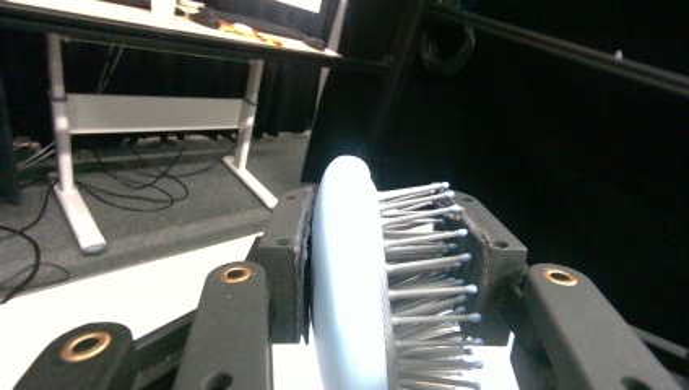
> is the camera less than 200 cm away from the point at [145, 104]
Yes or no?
Yes.
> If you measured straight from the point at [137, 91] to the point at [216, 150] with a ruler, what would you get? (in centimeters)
58.2 cm.
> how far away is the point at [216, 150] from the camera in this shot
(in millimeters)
1960 mm.
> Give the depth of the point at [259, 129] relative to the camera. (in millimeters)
2214 mm.
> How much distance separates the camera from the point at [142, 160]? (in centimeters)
167.4 cm.
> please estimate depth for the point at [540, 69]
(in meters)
1.124 m.
